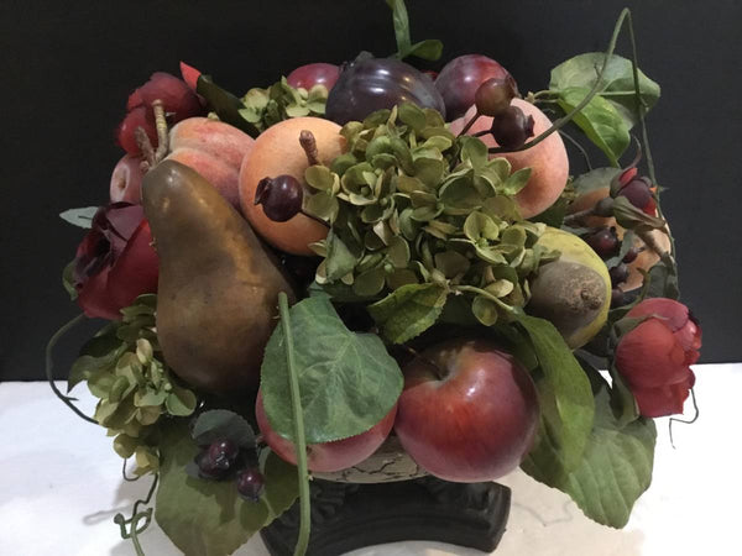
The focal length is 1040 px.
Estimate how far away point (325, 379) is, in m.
0.47
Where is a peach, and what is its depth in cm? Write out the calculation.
Position in the image: (287, 162)
Opposite edges: (273, 246), (298, 117)
Apparent size = sqrt((298 - 273)^2 + (246 - 117)^2) = 131 px
Real size ≈ 6.6 cm
Depth = focal length * real size / apparent size = 1040 * 6.6 / 131 = 52.4 cm
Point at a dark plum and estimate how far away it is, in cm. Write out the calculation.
Position in the image: (380, 89)
Opposite edges: (328, 96), (433, 84)
Apparent size = sqrt((433 - 328)^2 + (96 - 84)^2) = 106 px
Real size ≈ 5.6 cm
Depth = focal length * real size / apparent size = 1040 * 5.6 / 106 = 54.9 cm
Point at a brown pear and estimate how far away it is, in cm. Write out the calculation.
Position in the image: (209, 282)
Opposite edges: (179, 163), (236, 391)
Apparent size = sqrt((236 - 179)^2 + (391 - 163)^2) = 235 px
Real size ≈ 11.5 cm
Depth = focal length * real size / apparent size = 1040 * 11.5 / 235 = 50.9 cm
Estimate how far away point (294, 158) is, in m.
0.52
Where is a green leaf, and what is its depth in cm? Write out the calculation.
Position in the image: (558, 400)
Opposite edges: (547, 320), (567, 472)
Apparent size = sqrt((567 - 547)^2 + (472 - 320)^2) = 153 px
Real size ≈ 7.4 cm
Depth = focal length * real size / apparent size = 1040 * 7.4 / 153 = 50.3 cm
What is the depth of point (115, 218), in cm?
54.7
